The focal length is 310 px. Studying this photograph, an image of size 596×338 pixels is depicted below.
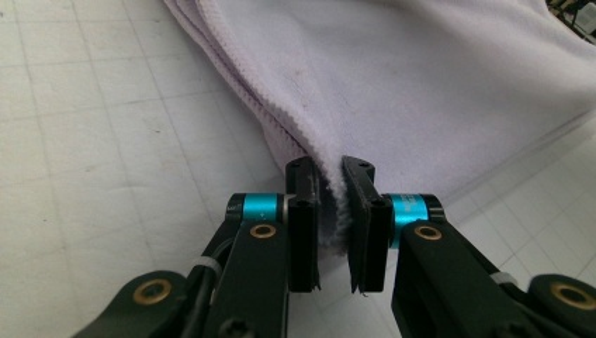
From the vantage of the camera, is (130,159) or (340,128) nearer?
(130,159)

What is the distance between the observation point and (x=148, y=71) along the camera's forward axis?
12.6cm

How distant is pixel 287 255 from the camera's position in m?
0.06

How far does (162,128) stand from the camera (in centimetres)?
11.4

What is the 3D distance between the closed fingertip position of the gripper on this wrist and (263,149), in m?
0.03

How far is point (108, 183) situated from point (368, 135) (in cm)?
10.6

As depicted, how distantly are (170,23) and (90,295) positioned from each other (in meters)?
0.12

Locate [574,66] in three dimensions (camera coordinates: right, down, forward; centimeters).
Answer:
(22.7, -8.4, 24.9)

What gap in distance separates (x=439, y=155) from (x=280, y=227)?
0.12 m

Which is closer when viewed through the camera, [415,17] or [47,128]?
[47,128]

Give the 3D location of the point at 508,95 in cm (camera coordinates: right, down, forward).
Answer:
(14.5, -5.1, 20.9)

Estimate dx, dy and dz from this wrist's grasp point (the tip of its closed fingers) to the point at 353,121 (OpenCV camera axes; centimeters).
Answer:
(1.7, -3.0, 3.2)

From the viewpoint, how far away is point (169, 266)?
0.298 feet

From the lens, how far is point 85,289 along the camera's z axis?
81 millimetres

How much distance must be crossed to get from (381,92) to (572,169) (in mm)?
145

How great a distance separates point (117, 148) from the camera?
0.343 ft

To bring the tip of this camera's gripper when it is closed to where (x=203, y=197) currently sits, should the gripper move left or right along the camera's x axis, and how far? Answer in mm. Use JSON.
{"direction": "left", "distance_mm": 43}

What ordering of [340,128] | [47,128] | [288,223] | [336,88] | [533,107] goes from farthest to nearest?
[533,107] → [336,88] → [340,128] → [47,128] → [288,223]

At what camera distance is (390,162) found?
13.6 cm

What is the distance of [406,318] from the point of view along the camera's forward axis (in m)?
0.07

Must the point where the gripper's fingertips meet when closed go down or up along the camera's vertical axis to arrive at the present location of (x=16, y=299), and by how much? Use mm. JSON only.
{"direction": "down", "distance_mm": 25}

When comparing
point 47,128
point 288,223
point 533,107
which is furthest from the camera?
point 533,107

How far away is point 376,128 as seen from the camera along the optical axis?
0.15m

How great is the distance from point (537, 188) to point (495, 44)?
125mm

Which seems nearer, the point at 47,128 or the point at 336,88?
the point at 47,128

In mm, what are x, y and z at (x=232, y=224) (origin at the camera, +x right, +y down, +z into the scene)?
(-17, 14, 77)

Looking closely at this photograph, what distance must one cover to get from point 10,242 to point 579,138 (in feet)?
1.07
